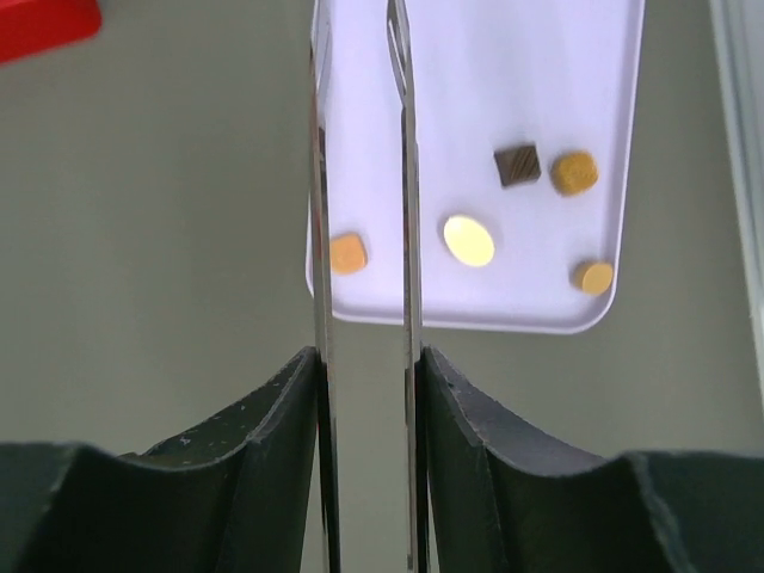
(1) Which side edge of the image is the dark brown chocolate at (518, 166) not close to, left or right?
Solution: left
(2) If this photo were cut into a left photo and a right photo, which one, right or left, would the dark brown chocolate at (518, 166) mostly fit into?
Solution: right
